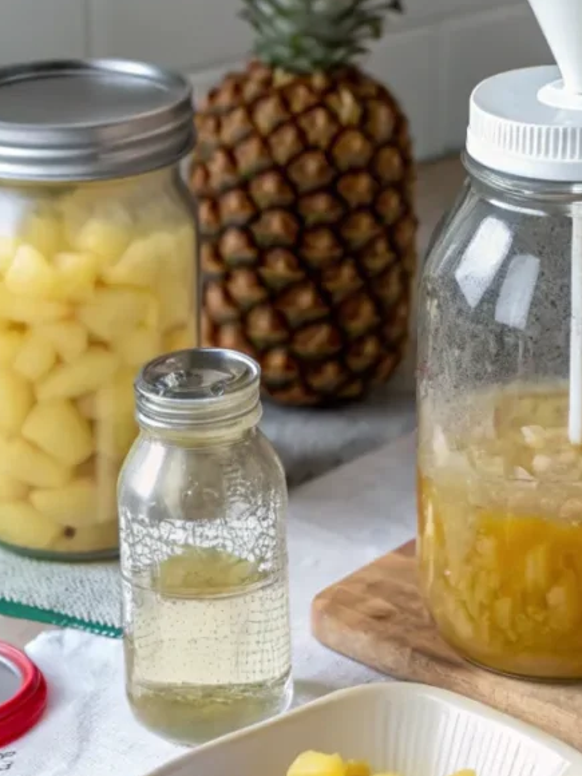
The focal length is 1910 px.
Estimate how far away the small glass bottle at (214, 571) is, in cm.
94.8
